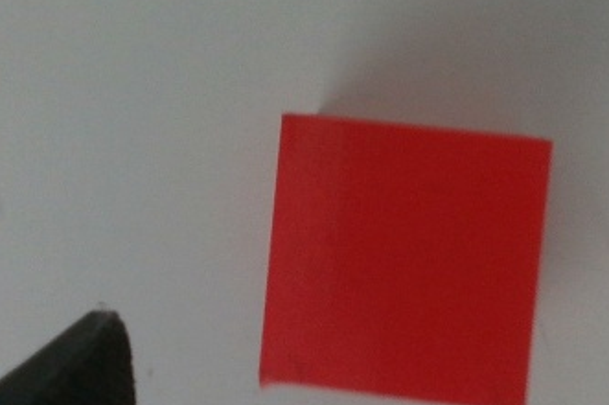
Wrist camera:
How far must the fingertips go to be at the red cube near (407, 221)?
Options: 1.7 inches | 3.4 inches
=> 1.7 inches
